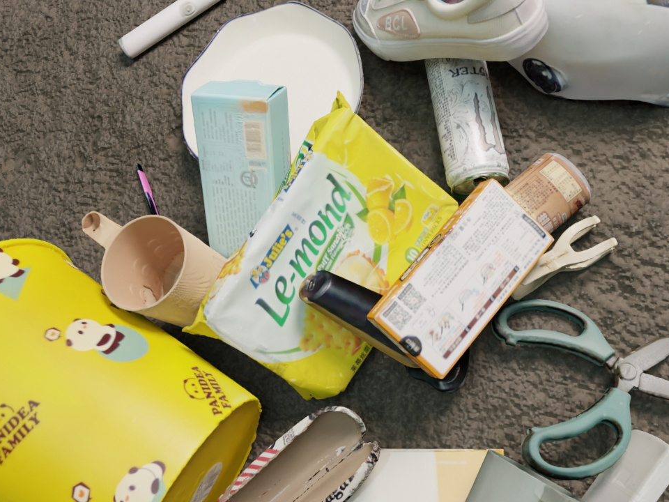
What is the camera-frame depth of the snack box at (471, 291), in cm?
51.9
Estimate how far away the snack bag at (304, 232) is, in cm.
57.6
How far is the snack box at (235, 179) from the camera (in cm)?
60.9
